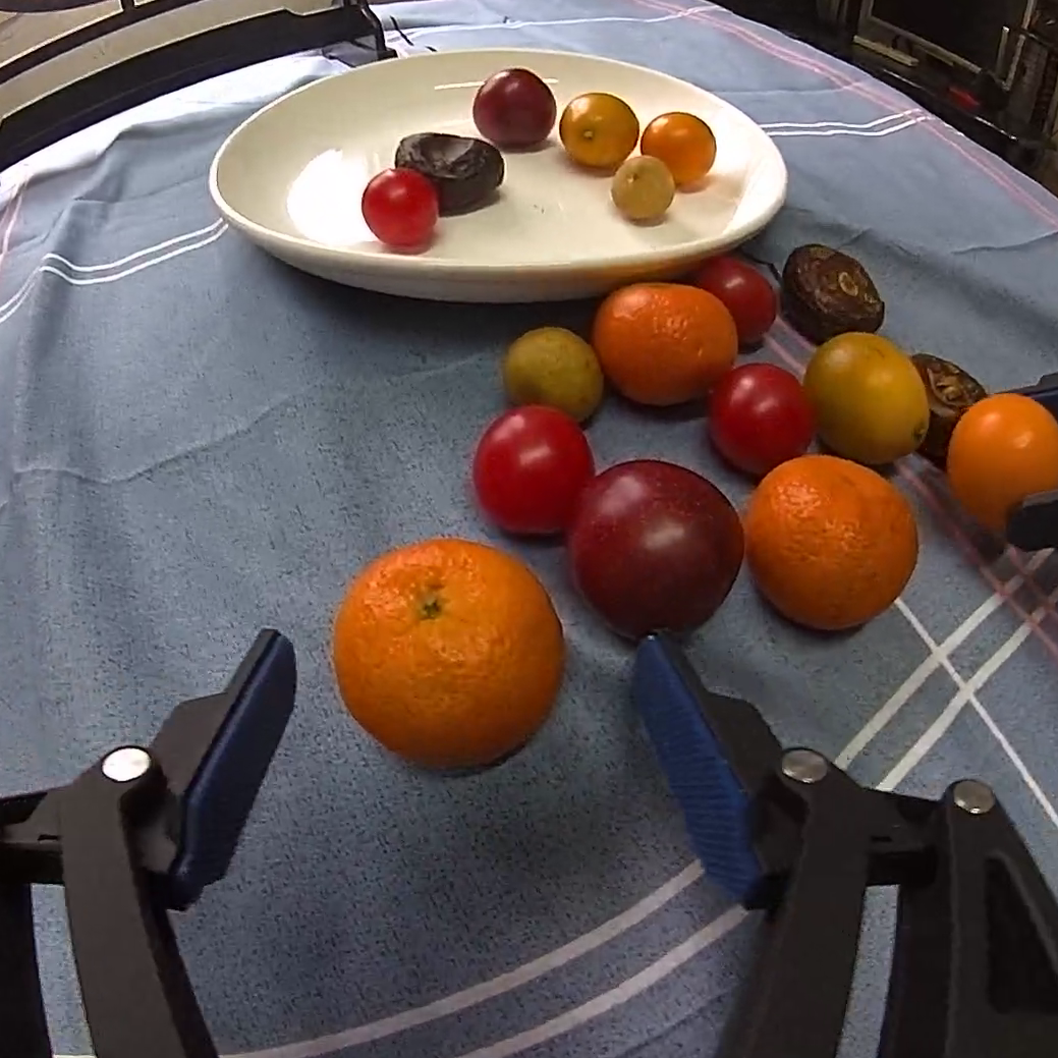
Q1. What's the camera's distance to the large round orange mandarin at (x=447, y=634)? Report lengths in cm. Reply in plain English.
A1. The large round orange mandarin at (x=447, y=634) sits 10.6 centimetres from the camera.

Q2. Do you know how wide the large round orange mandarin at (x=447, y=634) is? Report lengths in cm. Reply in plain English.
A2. Side to side, the width of the large round orange mandarin at (x=447, y=634) is about 4.3 centimetres.

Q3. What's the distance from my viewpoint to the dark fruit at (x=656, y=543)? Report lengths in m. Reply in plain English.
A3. The camera is separated from the dark fruit at (x=656, y=543) by 0.117 metres.

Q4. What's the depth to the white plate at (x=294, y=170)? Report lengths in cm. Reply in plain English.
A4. Seen from the camera, the white plate at (x=294, y=170) lies at a depth of 26.9 centimetres.

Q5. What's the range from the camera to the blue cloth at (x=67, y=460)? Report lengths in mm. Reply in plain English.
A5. The distance from the camera to the blue cloth at (x=67, y=460) is 175 millimetres.

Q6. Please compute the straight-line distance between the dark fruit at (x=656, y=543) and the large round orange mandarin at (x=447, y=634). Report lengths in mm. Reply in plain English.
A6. As the crow flies, the dark fruit at (x=656, y=543) to the large round orange mandarin at (x=447, y=634) is 44 millimetres.

